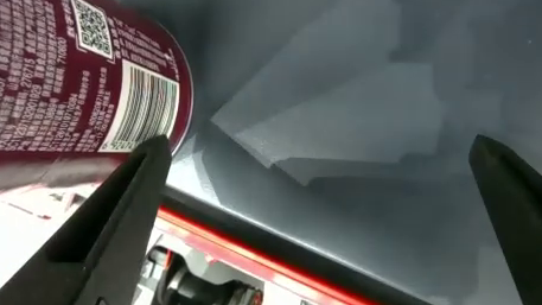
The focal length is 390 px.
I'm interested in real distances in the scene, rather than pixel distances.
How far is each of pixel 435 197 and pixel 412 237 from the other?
1.7cm

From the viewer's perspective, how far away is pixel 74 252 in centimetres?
8.4

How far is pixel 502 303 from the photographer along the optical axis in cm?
12.9

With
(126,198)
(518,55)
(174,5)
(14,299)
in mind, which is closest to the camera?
(14,299)

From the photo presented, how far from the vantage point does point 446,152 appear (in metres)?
0.136

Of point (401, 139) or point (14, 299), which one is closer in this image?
point (14, 299)

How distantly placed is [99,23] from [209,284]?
0.932 metres

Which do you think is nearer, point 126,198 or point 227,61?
point 126,198

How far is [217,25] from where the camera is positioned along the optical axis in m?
0.148

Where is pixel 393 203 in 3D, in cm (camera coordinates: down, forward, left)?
(1.9, 14.2, -4.5)

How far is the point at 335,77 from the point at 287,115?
0.022 metres

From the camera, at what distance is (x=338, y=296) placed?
14.5 centimetres

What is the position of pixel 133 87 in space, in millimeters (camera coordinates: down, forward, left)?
(-20, 120, 41)

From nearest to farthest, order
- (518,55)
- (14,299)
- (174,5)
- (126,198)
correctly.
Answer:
(14,299), (126,198), (518,55), (174,5)

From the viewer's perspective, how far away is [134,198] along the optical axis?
9.9cm

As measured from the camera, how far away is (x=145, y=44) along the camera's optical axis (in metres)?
0.127

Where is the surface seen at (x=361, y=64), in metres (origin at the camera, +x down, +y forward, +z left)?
(-0.031, 0.138, -0.032)

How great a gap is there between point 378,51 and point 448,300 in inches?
3.66

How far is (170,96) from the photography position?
0.138 metres

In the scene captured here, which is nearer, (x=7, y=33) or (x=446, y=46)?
(x=7, y=33)

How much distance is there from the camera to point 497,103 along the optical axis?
5.16 inches

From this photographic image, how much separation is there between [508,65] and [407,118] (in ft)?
0.124
